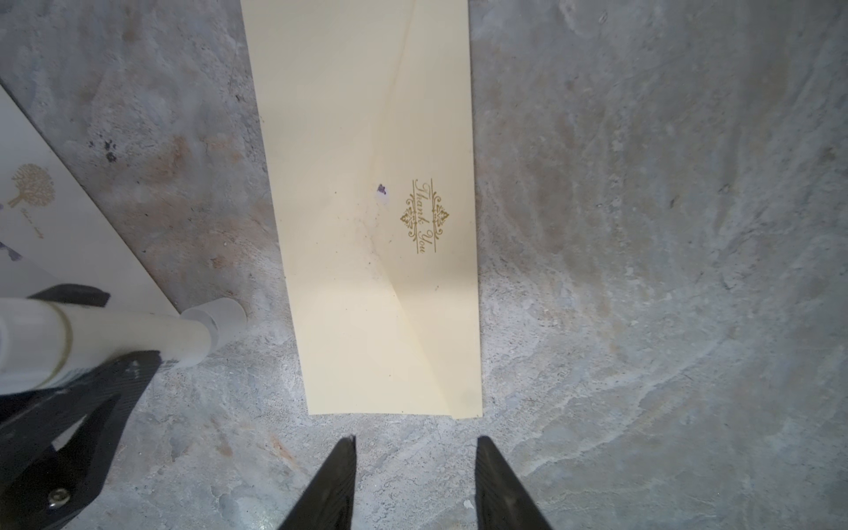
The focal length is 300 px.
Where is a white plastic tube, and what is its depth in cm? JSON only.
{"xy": [57, 339], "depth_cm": 8.5}
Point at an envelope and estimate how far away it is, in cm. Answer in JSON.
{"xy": [363, 69], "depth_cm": 14.9}
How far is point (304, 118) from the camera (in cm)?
15.6
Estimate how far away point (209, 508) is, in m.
0.220
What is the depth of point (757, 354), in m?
0.157
